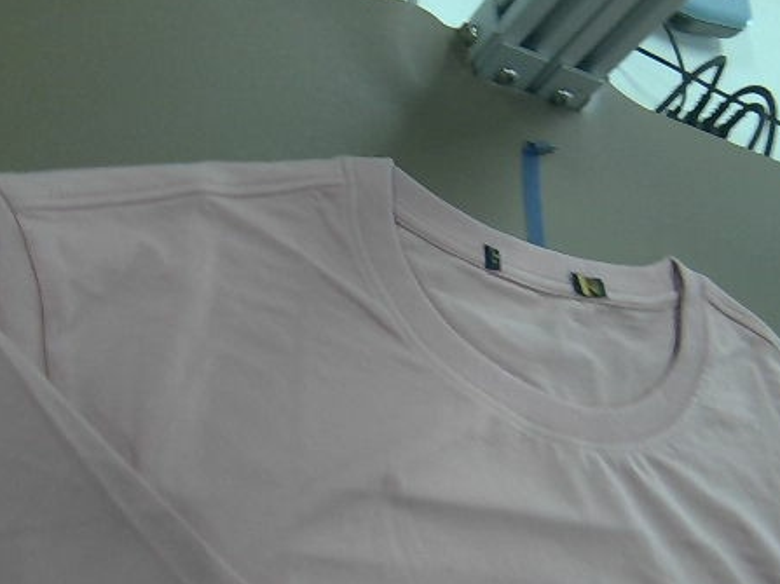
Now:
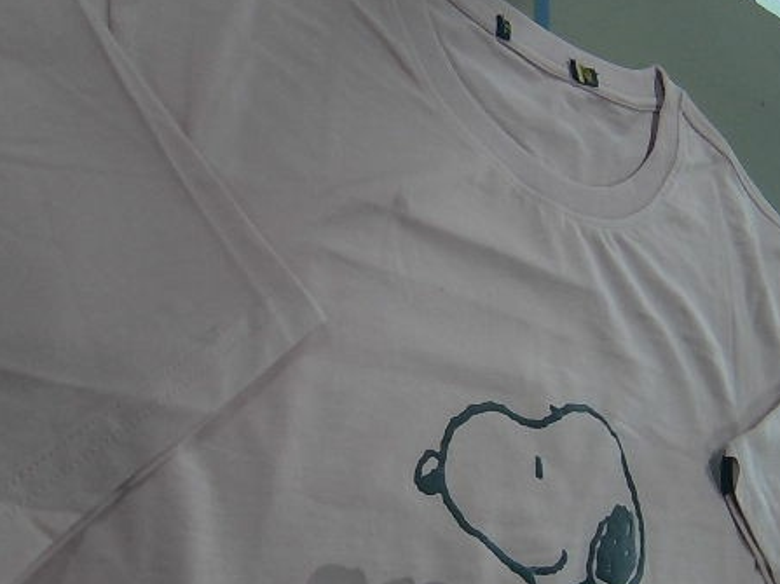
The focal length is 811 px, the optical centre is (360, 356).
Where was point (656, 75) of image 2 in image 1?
[672, 267]
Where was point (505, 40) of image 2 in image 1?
[495, 271]
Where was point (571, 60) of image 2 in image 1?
[572, 273]
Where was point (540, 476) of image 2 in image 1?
out of view
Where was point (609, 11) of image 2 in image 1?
[608, 208]
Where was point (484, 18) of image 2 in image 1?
[469, 252]
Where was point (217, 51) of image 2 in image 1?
[171, 358]
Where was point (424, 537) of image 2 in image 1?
out of view
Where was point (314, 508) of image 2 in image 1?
out of view
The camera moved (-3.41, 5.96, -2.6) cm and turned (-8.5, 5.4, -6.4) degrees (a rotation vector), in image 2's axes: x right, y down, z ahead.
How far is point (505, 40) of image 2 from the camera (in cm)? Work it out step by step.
Match in image 1: (495, 271)
Lens distortion: small
Without the rotation = (495, 271) rotated by (8.5, -5.4, 6.4) degrees = (435, 160)
Shift in y = 160 − 40 = 120 px
Pixels from centre = 160 − 356 = -196 px
Depth = (focal length × move down − pixels from centre × move ahead) ÷ shift = (811 × 5.96 − (-196) × (-2.6)) ÷ 120 = (4833.56 − 509.6) ÷ 120 = 4323.96 ÷ 120 = 36.0 cm
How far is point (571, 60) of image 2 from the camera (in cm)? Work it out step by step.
Match in image 1: (572, 273)
Lens distortion: small
Without the rotation = (572, 273) rotated by (8.5, -5.4, 6.4) degrees = (511, 172)
Shift in y = 172 − 60 = 112 px
Pixels from centre = 172 − 356 = -184 px
Depth = (focal length × move down − pixels from centre × move ahead) ÷ shift = (811 × 5.96 − (-184) × (-2.6)) ÷ 112 = (4833.56 − 478.4) ÷ 112 = 4355.16 ÷ 112 = 38.9 cm
